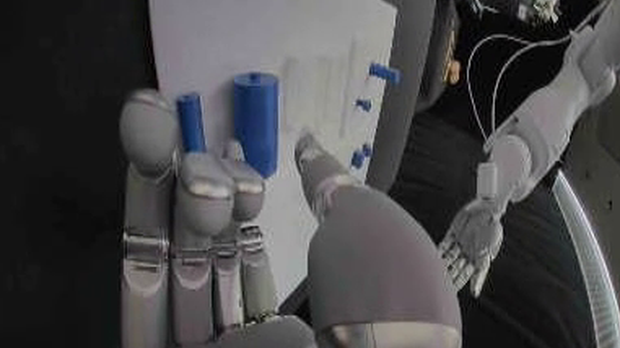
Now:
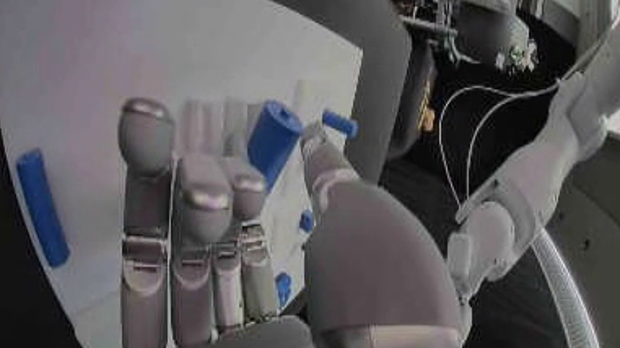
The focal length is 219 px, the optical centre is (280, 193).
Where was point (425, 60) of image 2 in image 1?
[449, 12]
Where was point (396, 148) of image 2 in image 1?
[423, 101]
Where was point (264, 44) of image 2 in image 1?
[332, 11]
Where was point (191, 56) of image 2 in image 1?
[289, 20]
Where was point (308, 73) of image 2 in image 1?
[359, 33]
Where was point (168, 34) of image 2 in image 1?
[276, 4]
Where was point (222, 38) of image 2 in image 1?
[307, 7]
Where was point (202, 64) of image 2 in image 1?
[296, 27]
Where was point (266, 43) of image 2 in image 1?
[333, 10]
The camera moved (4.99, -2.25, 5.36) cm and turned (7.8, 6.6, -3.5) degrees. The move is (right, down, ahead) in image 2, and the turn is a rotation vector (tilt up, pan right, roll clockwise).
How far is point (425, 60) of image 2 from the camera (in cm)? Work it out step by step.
Same point in image 1: (449, 12)
Lens distortion: too large to triangulate
Depth by eye ≈ 119.9 cm
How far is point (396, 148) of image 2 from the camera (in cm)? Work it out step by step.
Same point in image 1: (423, 101)
Lens distortion: too large to triangulate
Depth by eye ≈ 141.2 cm
